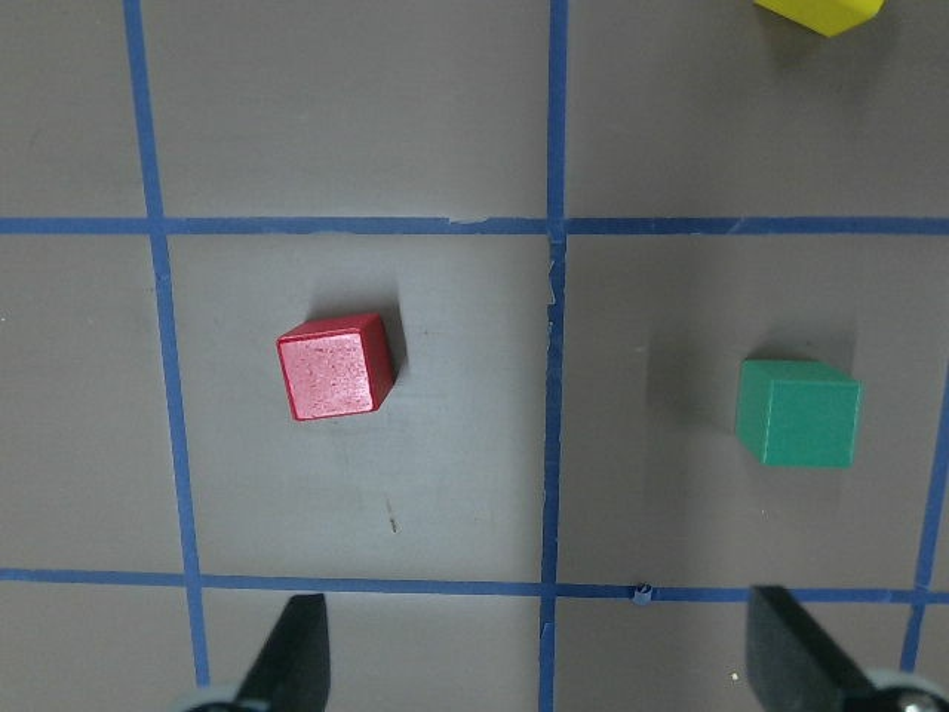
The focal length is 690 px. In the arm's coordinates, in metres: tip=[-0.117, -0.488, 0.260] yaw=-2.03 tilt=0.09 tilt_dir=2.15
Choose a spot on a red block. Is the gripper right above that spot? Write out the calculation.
Red block: pixel (337, 368)
Where the gripper would land: (520, 370)
Gap right in the picture ~ -0.100 m
Gap up in the picture ~ 0.013 m
Picture right, in the arm's axes = (cos(yaw), sin(yaw)) = (cos(-2.03), sin(-2.03)) = (-0.443, -0.896)
Picture up, in the arm's axes = (-sin(yaw), cos(yaw)) = (0.896, -0.443)
Move = gap right * picture right + gap up * picture up = -0.100 * (-0.443, -0.896) + 0.013 * (0.896, -0.443) = (0.056, 0.084) m
New position = tip + move = (-0.117, -0.488) + (0.056, 0.084) = (-0.061, -0.404) m
Distance to move = sqrt(0.056**2 + 0.084**2) = 0.101 m
Lined up (within 0.02 m)? 0.101 >= 0.02, so no
